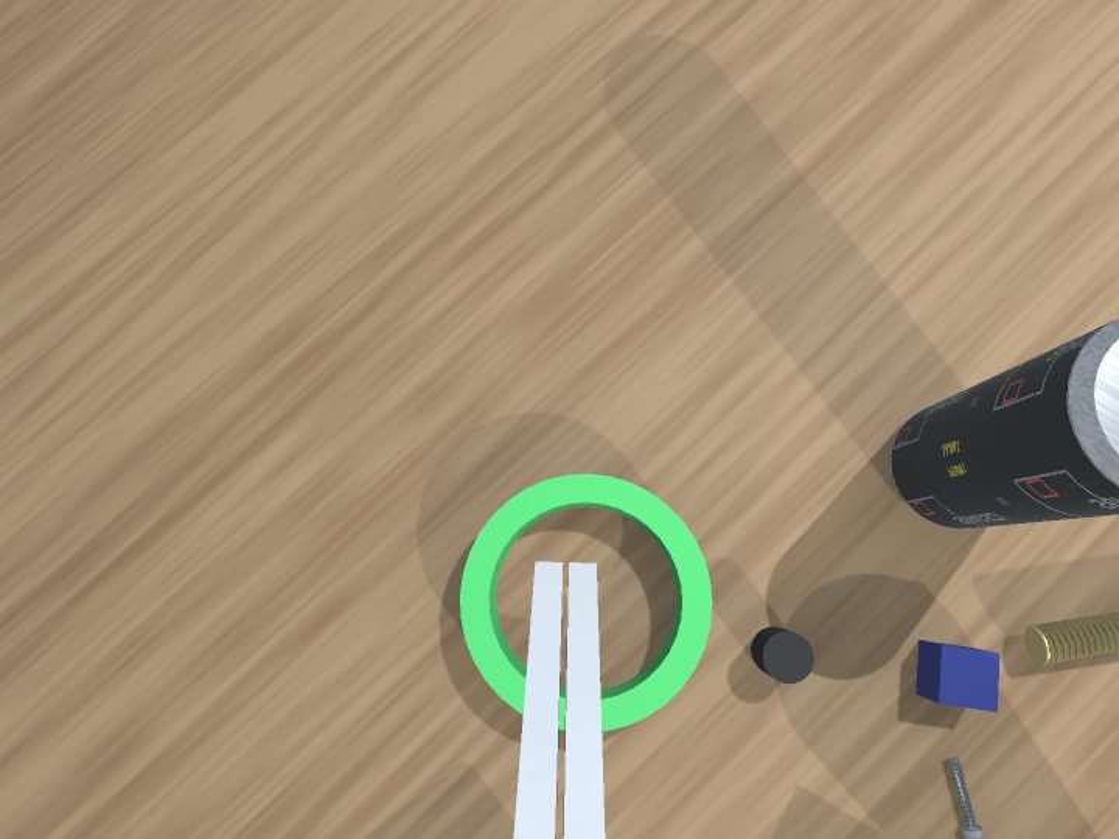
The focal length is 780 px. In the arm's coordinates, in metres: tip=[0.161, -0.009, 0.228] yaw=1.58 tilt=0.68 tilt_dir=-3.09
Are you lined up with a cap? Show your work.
Cap: pixel (782, 654)
Going straight down, the gripper lands at: (584, 574)
Gap right in the picture: about 0.077 m
Gap up in the picture: about -0.029 m
Picture right, in the arm's axes = (cos(yaw), sin(yaw)) = (cos(1.58), sin(1.58)) = (-0.009, 1.000)
Picture up, in the arm's axes = (-sin(yaw), cos(yaw)) = (-1.000, -0.009)
Move = gap right * picture right + gap up * picture up = 0.077 * (-0.009, 1.000) + (-0.029) * (-1.000, -0.009) = (0.028, 0.077) m
Goal = tip + move = (0.161, -0.009) + (0.028, 0.077) = (0.189, 0.068) m
Length of the move = sqrt(0.028^2 + 0.077^2) = 0.082 m
Lined up (within 0.02 m)? 0.082 >= 0.02, so no
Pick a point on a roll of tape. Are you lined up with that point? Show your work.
Roll of tape: pixel (684, 572)
Going straight down, the gripper lands at: (584, 574)
Gap right in the picture: about 0.039 m
Gap up in the picture: about 0.002 m
Picture right, in the arm's axes = (cos(yaw), sin(yaw)) = (cos(1.58), sin(1.58)) = (-0.009, 1.000)
Picture up, in the arm's axes = (-sin(yaw), cos(yaw)) = (-1.000, -0.009)
Move = gap right * picture right + gap up * picture up = 0.039 * (-0.009, 1.000) + 0.002 * (-1.000, -0.009) = (-0.002, 0.039) m
Goal = tip + move = (0.161, -0.009) + (-0.002, 0.039) = (0.159, 0.030) m
Length of the move = sqrt((-0.002)^2 + 0.039^2) = 0.039 m
Lined up (within 0.02 m)? 0.039 >= 0.02, so no
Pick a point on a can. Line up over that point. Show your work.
Can: pixel (1020, 442)
Going straight down, the gripper lands at: (584, 574)
Gap right in the picture: about 0.129 m
Gap up in the picture: about 0.043 m
Picture right, in the arm's axes = (cos(yaw), sin(yaw)) = (cos(1.58), sin(1.58)) = (-0.009, 1.000)
Picture up, in the arm's axes = (-sin(yaw), cos(yaw)) = (-1.000, -0.009)
Move = gap right * picture right + gap up * picture up = 0.129 * (-0.009, 1.000) + 0.043 * (-1.000, -0.009) = (-0.044, 0.129) m
Goal = tip + move = (0.161, -0.009) + (-0.044, 0.129) = (0.117, 0.120) m
Length of the move = sqrt((-0.044)^2 + 0.129^2) = 0.136 m
Lined up to begin with (within 0.02 m)? 0.136 >= 0.02, so no
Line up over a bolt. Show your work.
Bolt: pixel (965, 804)
Going straight down, the gripper lands at: (584, 574)
Gap right in the picture: about 0.149 m
Gap up in the picture: about -0.084 m
Picture right, in the arm's axes = (cos(yaw), sin(yaw)) = (cos(1.58), sin(1.58)) = (-0.009, 1.000)
Picture up, in the arm's axes = (-sin(yaw), cos(yaw)) = (-1.000, -0.009)
Move = gap right * picture right + gap up * picture up = 0.149 * (-0.009, 1.000) + (-0.084) * (-1.000, -0.009) = (0.083, 0.150) m
Goal = tip + move = (0.161, -0.009) + (0.083, 0.150) = (0.244, 0.141) m
Length of the move = sqrt(0.083^2 + 0.150^2) = 0.171 m
Lined up to begin with (within 0.02 m)? 0.171 >= 0.02, so no
